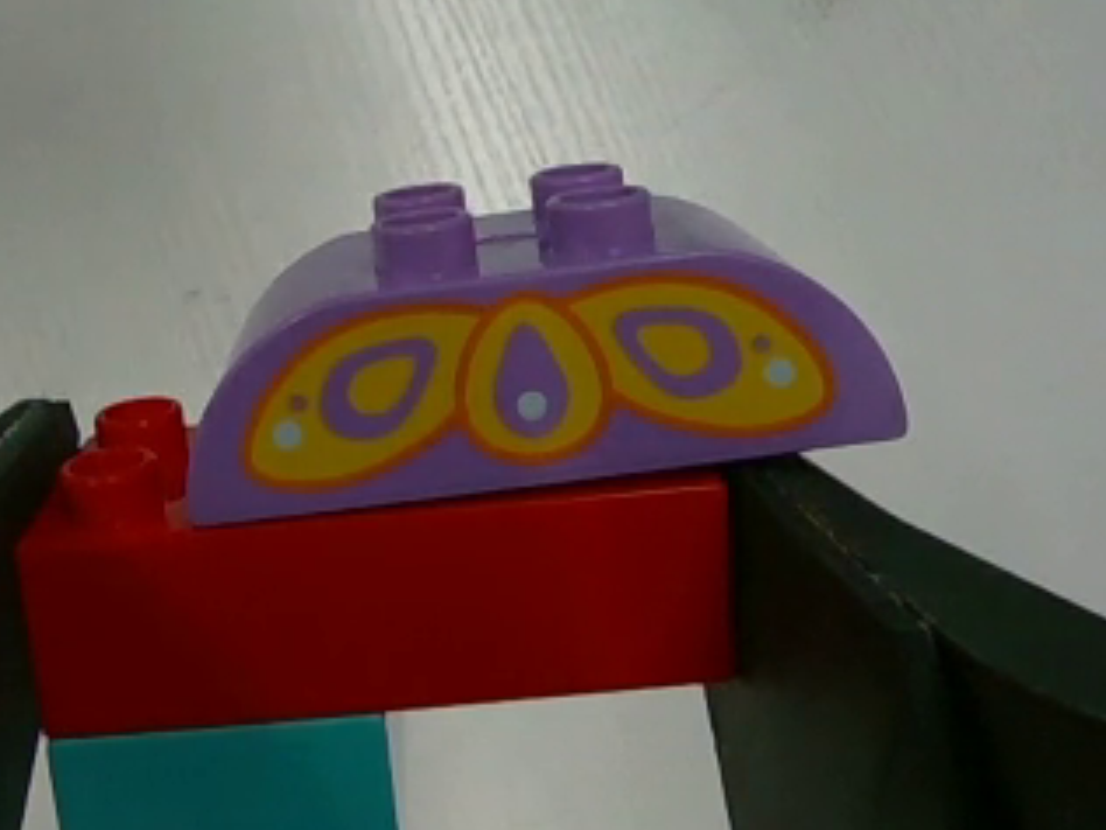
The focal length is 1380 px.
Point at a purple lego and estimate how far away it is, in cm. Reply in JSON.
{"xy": [600, 334], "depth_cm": 11.8}
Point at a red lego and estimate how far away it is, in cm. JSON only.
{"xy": [551, 590], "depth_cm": 12.1}
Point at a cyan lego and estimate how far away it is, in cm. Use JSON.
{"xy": [201, 817], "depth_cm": 12.8}
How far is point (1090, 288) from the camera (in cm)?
32.6
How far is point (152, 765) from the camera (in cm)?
12.6
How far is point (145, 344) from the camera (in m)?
0.317
